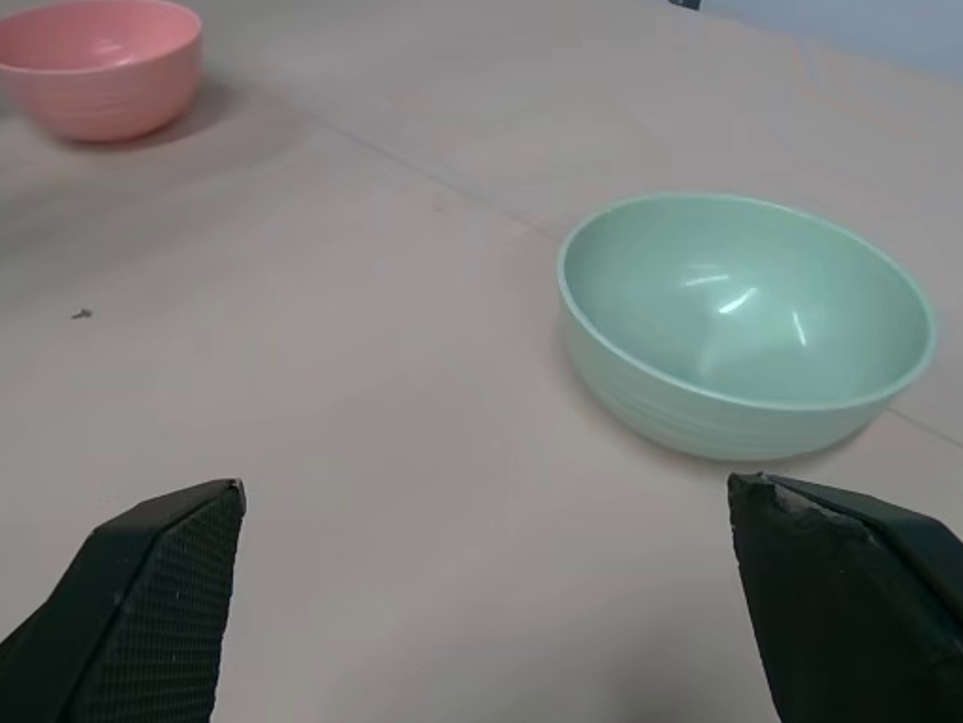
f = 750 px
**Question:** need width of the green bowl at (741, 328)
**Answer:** It's about 0.117 m across.

